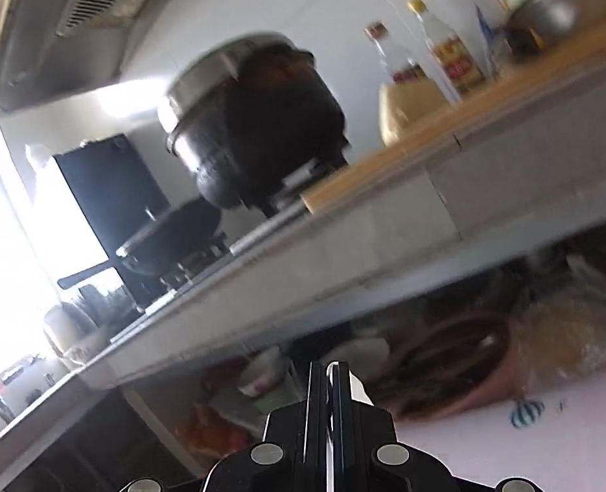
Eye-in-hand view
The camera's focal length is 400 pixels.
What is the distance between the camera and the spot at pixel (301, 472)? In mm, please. 75 mm
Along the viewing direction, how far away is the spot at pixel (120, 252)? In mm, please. 849 mm
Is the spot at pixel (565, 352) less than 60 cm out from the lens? yes
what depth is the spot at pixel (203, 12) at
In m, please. 0.966 m
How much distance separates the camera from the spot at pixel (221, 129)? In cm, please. 54.7 cm
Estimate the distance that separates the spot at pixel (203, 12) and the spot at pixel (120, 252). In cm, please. 69.4 cm
